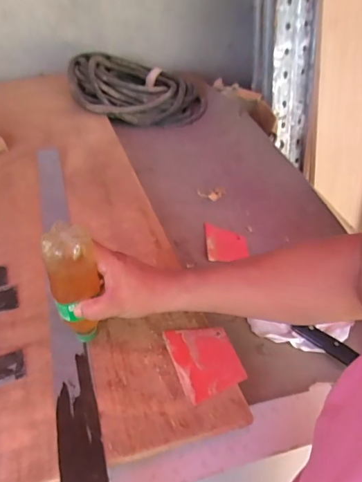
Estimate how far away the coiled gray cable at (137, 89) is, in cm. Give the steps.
Edge pixels: (68, 75), (203, 113)
True span ≈ 39.2 cm
Span in the image = √((203 − 68)² + (113 − 75)²) = 140 px
Focal length ≈ 410 px
Depth = focal length × true span / span in the image = 410 × 39.2 / 140 = 114.8 cm
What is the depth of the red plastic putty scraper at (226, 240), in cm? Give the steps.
Edge pixels: (205, 242), (247, 242)
True span ≈ 7.9 cm
Span in the image = 247 − 205 = 42 px
Depth = focal length × true span / span in the image = 410 × 7.9 / 42 = 77.1 cm
